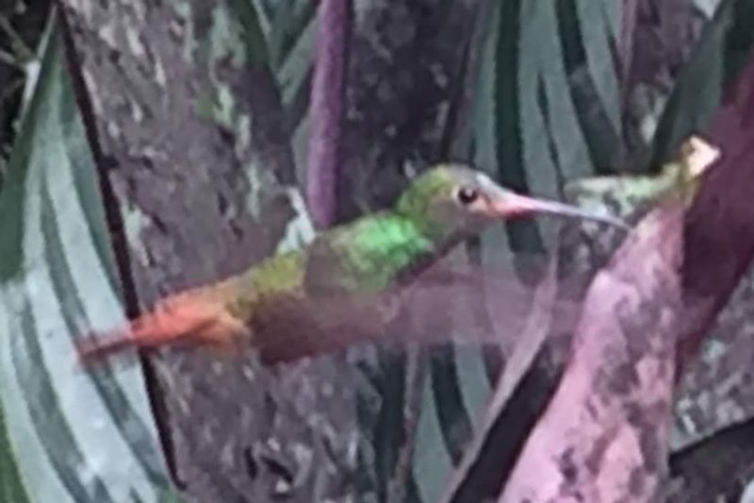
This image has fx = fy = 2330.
Query: longest dimension the hummingbird
Result: 10.0 centimetres.
